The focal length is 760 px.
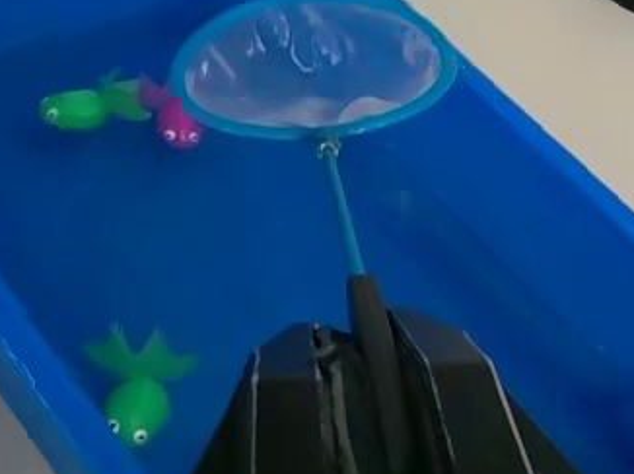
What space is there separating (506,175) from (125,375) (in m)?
0.15

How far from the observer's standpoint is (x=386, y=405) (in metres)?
0.07

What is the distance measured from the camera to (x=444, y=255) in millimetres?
291

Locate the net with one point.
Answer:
[308, 67]

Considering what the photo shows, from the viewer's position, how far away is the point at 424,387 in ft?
0.23

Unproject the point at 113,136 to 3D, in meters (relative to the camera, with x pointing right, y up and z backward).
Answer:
(-0.075, 0.037, -0.284)

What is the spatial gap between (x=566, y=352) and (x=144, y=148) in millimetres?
173

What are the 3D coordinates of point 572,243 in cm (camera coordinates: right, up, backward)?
(8.8, -0.3, -26.3)

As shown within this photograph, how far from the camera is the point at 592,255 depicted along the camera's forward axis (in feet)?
0.86

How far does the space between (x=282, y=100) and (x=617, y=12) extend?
34.7 centimetres

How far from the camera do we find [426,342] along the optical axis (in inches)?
3.11

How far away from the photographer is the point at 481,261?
0.29 m

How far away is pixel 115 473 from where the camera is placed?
0.531ft

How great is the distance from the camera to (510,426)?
0.07m
